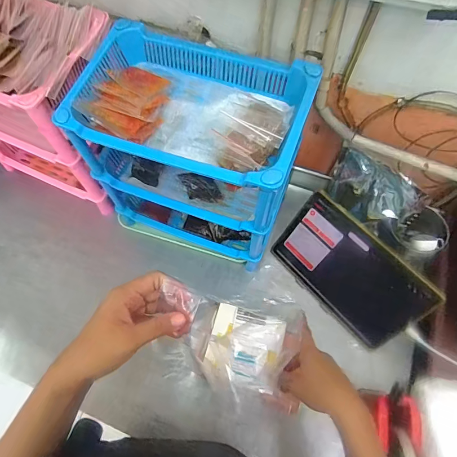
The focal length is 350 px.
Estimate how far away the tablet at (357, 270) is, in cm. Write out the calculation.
Edge pixels: (299, 210), (422, 319)
Actual size: about 28.7 cm
Size in pixels = sqrt((422 - 299)^2 + (319 - 210)^2) = 164 px
Depth = focal length * actual size / size in pixels = 350 * 28.7 / 164 = 61.2 cm
